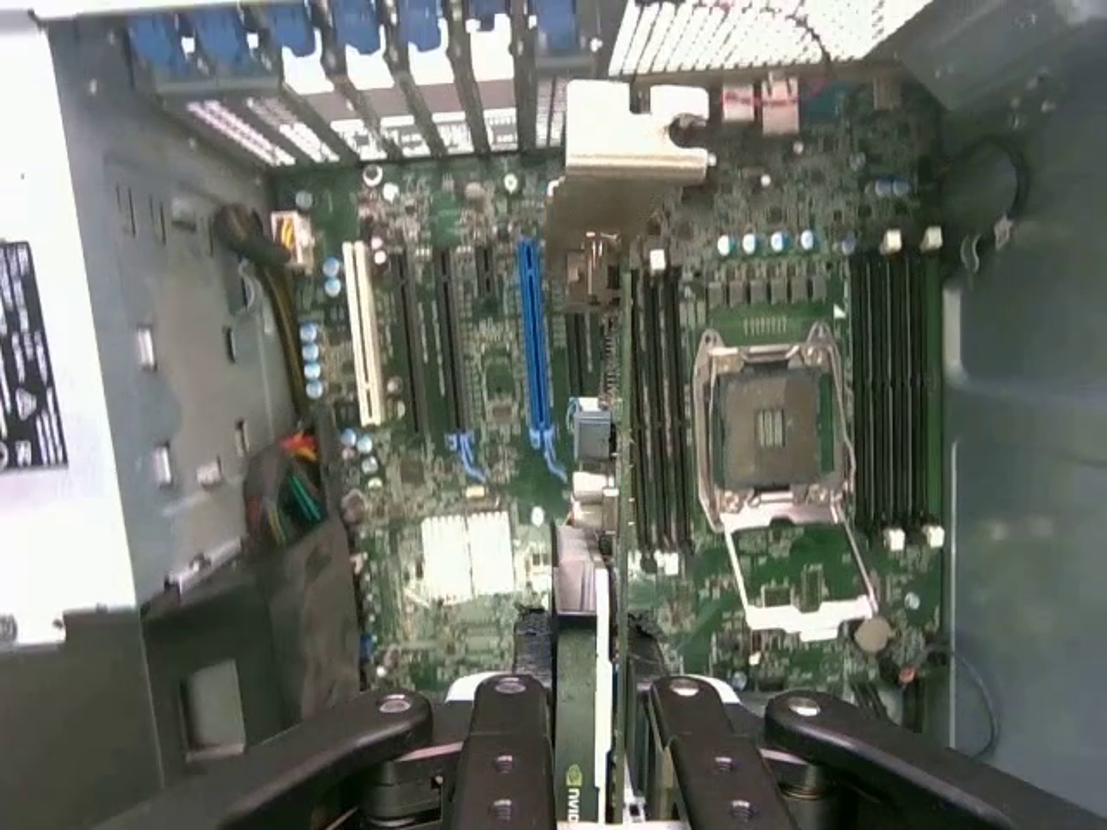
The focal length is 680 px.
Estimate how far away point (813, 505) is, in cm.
34.6
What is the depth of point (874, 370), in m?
0.34
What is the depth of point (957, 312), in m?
0.34
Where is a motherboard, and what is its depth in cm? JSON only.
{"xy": [758, 358], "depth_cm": 34.0}
